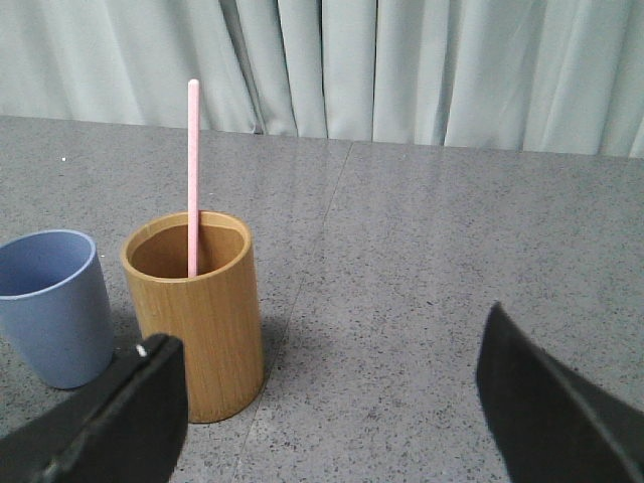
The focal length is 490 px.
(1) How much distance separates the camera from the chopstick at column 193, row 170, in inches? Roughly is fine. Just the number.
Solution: 13
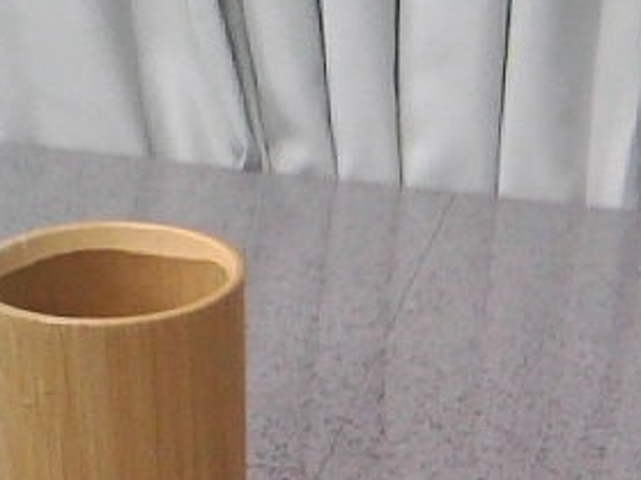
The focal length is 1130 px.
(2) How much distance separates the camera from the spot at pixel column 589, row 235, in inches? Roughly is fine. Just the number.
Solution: 29
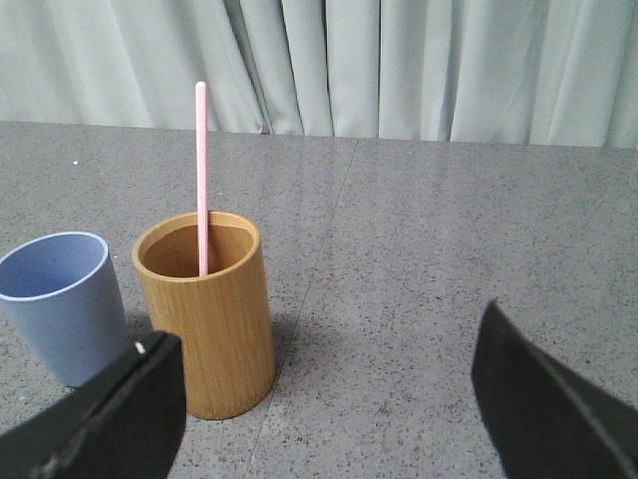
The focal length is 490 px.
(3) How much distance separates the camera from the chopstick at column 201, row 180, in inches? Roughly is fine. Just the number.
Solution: 13
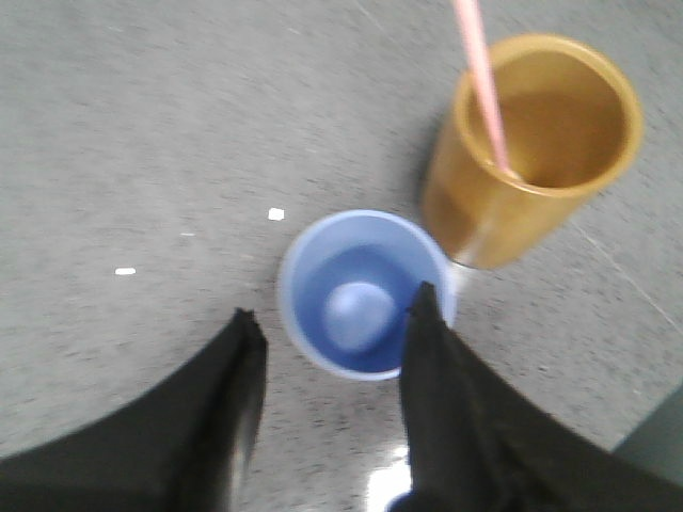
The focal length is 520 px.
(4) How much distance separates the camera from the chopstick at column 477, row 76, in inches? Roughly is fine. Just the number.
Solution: 9
